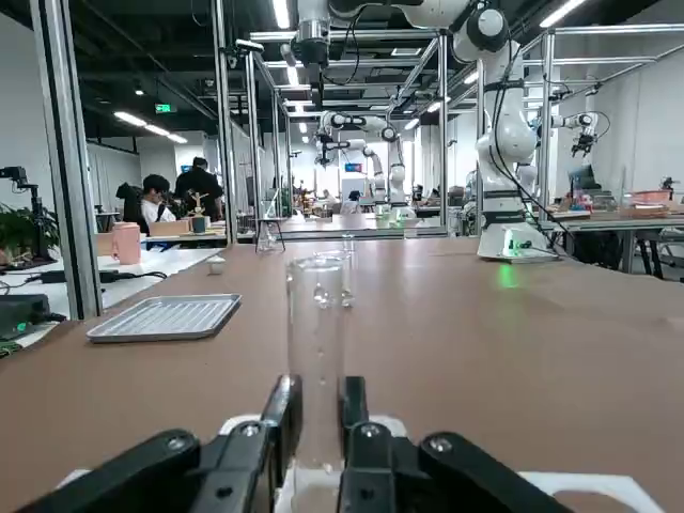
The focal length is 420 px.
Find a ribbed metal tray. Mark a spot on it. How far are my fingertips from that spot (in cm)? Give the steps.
Where the fingertips would meet: pixel (321, 396), depth ~ 15.6 cm
Ribbed metal tray: pixel (172, 317), depth ~ 72.1 cm
Forward = object depth - fingertip depth = 72.1 - 15.6 = 56.5 cm
Right of the fingertips ~ -29.0 cm
Down from the fingertips ~ 4.6 cm
Distance = sqrt(forward**2 + right**2 + down**2) = sqrt(56.5**2 + (-29.0)**2 + 4.6**2) = 63.7 cm
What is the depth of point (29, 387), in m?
0.472
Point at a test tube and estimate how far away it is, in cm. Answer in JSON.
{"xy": [314, 278], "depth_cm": 13.6}
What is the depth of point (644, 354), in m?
0.504
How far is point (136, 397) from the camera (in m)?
0.442
